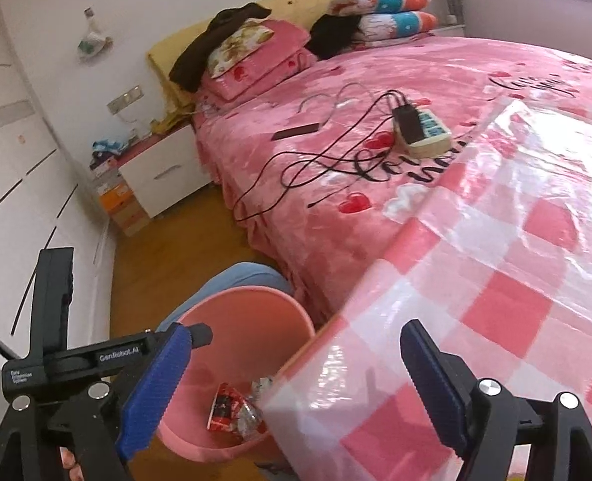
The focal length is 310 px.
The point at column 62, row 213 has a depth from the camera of 1.3 metres.
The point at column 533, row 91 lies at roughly 0.6 metres from the camera.
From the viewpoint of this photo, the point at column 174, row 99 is 1.8 metres away.
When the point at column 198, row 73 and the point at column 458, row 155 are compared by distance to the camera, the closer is the point at column 458, row 155.
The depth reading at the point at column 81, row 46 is 1.3 metres.
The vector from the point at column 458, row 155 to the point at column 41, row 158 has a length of 2.0 metres.
